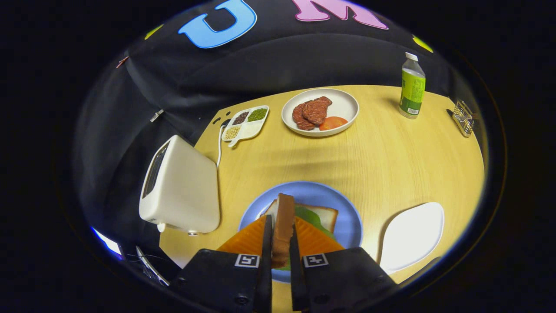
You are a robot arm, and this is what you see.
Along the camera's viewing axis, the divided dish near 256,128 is 0.394 m out.
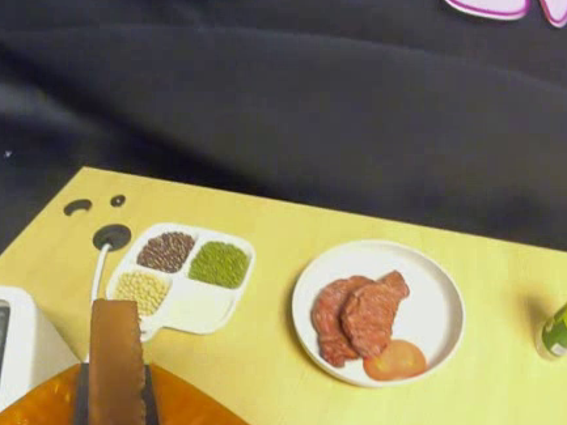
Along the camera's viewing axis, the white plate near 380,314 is 0.460 m out.
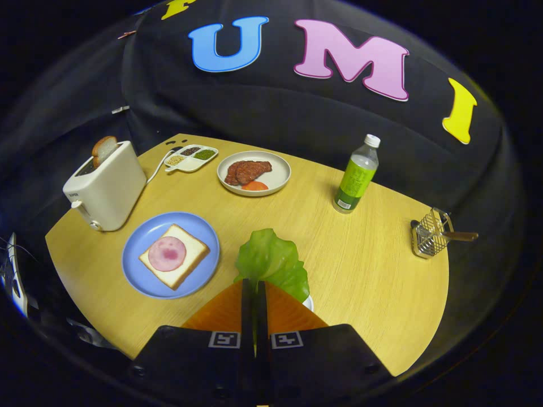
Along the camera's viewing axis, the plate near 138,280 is 0.247 m out.
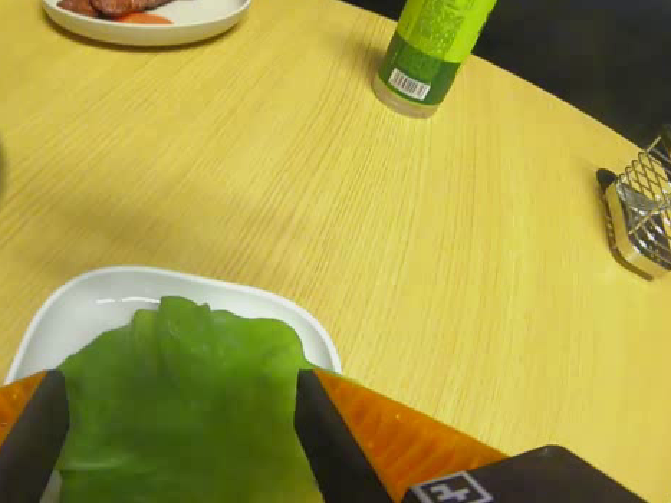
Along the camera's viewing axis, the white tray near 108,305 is 0.189 m out.
